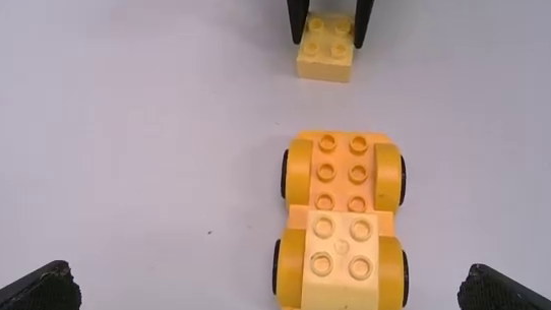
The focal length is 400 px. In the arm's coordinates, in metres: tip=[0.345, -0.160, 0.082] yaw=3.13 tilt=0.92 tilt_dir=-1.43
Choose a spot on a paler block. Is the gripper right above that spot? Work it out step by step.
Paler block: pixel (341, 265)
Spot straight below the gripper: (303, 305)
Offset right in the picture ≈ 0.017 m
Offset up in the picture ≈ 0.015 m
Picture right, in the arm's axes = (cos(yaw), sin(yaw)) = (cos(3.13), sin(3.13)) = (-1.000, 0.012)
Picture up, in the arm's axes = (-sin(yaw), cos(yaw)) = (-0.012, -1.000)
Move = offset right × picture right + offset up × picture up = 0.017 × (-1.000, 0.012) + 0.015 × (-0.012, -1.000) = (-0.017, -0.015) m
Target = tip + move = (0.345, -0.160) + (-0.017, -0.015) = (0.328, -0.175) m
Length of the move = √((-0.017)² + (-0.015)²) = 0.023 m
Lined up (within 0.02 m)? 0.023 ≥ 0.02, so no
